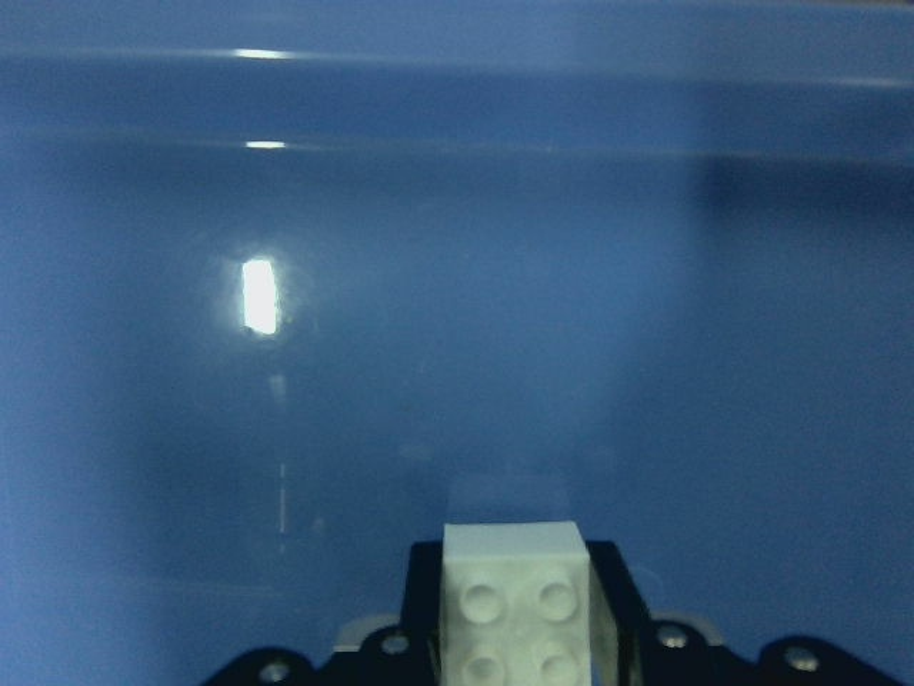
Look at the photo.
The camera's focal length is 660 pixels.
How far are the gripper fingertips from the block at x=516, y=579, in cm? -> 2.0
